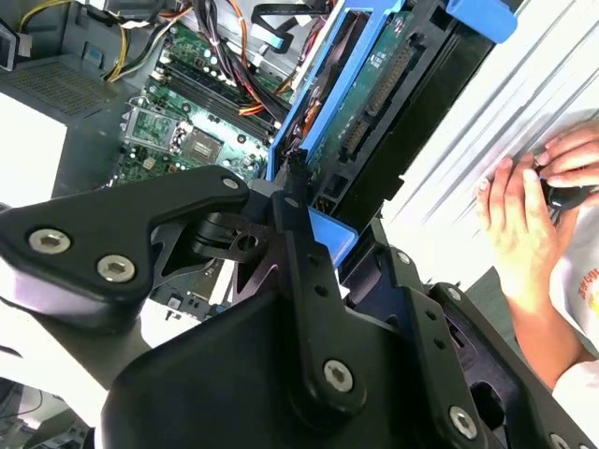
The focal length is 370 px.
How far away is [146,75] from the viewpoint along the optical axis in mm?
439

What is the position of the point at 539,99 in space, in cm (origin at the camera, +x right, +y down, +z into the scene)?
(28.4, -14.5, 43.2)

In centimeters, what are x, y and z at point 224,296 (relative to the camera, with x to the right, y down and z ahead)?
(-9.3, 9.4, 47.0)

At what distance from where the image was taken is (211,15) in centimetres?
33.6

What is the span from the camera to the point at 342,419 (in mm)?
61

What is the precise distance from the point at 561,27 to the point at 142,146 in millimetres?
498

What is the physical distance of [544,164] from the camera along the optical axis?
437mm

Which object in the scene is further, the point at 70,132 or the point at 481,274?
the point at 481,274

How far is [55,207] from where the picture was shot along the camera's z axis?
0.236 ft

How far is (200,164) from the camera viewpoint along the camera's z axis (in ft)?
1.584

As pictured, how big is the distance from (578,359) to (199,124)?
2.212 ft

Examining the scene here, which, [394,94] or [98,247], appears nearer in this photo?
[98,247]

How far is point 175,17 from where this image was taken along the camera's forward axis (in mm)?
379

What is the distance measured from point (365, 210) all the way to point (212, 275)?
0.392 metres

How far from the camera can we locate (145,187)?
9.0 cm

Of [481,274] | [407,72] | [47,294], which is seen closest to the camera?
[47,294]

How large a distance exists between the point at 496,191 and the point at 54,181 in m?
0.501

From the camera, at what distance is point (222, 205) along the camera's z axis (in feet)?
0.334

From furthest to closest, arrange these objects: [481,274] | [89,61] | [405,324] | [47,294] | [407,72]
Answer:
1. [481,274]
2. [89,61]
3. [407,72]
4. [405,324]
5. [47,294]

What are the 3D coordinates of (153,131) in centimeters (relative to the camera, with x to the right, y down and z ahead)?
(-17.9, -11.4, 46.2)

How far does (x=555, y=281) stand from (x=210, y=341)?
2.414 ft

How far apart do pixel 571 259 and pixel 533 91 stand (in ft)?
1.077
